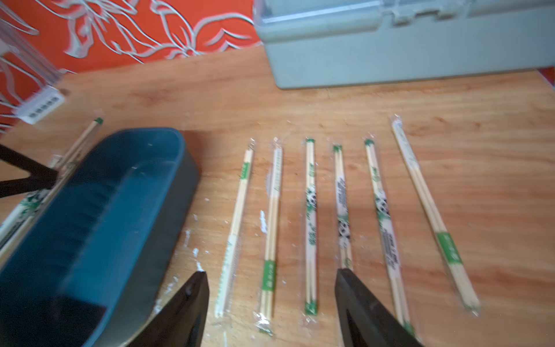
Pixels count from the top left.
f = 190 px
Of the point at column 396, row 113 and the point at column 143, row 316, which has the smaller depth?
point at column 143, row 316

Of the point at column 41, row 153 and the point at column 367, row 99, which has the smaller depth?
point at column 367, row 99

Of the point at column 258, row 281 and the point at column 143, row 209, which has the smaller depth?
point at column 258, row 281

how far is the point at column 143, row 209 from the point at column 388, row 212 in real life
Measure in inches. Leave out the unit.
12.9

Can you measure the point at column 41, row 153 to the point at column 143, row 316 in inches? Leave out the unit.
18.5

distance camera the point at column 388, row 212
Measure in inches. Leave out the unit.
8.6

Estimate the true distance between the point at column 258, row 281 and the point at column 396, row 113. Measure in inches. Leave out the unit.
11.3

